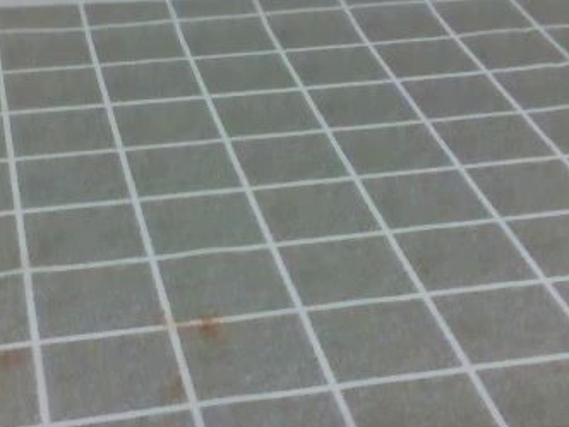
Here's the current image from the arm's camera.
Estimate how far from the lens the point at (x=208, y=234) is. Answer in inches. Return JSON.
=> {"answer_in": 17.1}
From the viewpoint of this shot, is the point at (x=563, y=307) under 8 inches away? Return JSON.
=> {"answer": false}
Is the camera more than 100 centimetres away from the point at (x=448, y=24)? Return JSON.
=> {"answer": false}
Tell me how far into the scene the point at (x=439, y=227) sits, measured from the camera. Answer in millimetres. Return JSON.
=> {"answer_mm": 461}
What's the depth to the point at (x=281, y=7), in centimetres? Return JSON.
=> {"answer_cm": 62.0}
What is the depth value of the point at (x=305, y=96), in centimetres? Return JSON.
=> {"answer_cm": 53.8}
